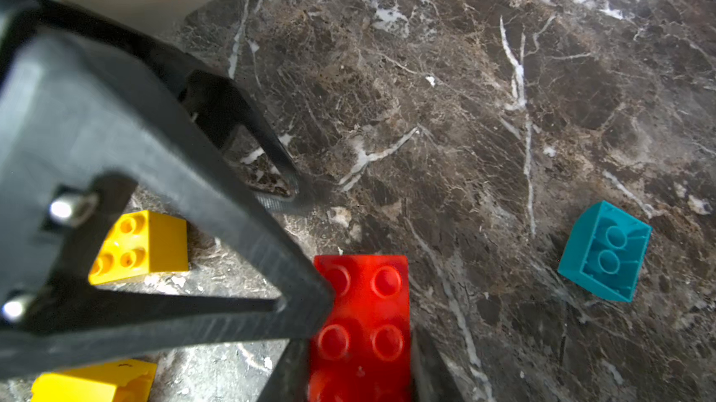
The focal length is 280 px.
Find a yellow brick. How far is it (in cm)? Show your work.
Location: (145, 241)
Opposite edges: (131, 213), (141, 275)
Size in the image = √((141 - 131)² + (275 - 213)²) = 63 px
Real size ≈ 3.1 cm
Depth = focal length · real size / size in the image = 280 · 3.1 / 63 = 13.8 cm
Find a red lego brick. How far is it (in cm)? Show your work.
Location: (360, 346)
Opposite edges: (312, 340), (410, 340)
Size in the image = 410 - 312 = 98 px
Real size ≈ 3.0 cm
Depth = focal length · real size / size in the image = 280 · 3.0 / 98 = 8.6 cm
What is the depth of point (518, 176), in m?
0.20
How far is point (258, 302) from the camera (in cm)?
7.9
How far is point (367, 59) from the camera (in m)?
0.22
